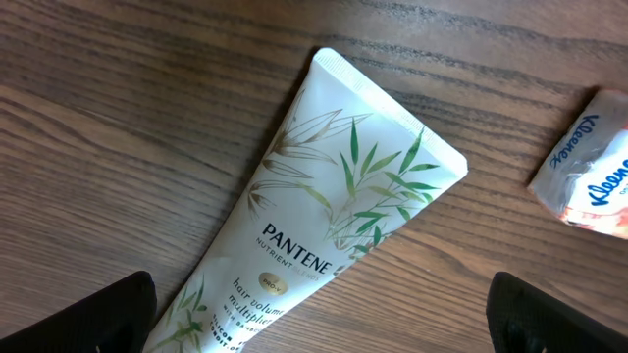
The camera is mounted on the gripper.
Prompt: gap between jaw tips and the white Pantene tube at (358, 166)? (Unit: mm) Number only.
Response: 51

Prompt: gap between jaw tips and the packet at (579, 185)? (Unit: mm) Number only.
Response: 116

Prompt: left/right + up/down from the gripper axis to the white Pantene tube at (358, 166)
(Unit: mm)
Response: 18 to the right and 21 up

